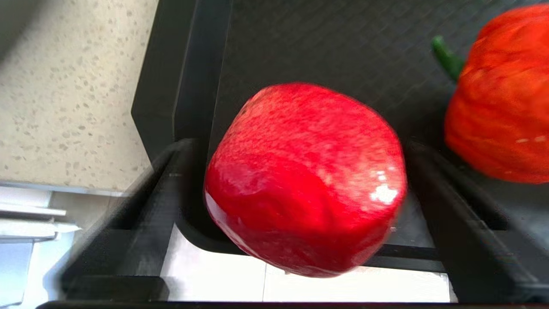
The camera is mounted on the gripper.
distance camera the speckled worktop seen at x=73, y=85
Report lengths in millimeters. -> The speckled worktop seen at x=73, y=85 sits about 191 millimetres away.
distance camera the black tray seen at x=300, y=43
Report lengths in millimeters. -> The black tray seen at x=300, y=43 sits about 190 millimetres away.
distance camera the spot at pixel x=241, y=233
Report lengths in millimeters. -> The spot at pixel x=241, y=233 sits about 97 millimetres away.
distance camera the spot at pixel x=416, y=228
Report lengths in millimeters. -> The spot at pixel x=416, y=228 sits about 152 millimetres away.
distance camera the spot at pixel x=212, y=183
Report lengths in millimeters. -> The spot at pixel x=212, y=183 sits about 99 millimetres away.
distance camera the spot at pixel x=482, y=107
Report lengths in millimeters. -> The spot at pixel x=482, y=107 sits about 117 millimetres away.
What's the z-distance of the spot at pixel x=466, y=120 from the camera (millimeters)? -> That's 125 millimetres.
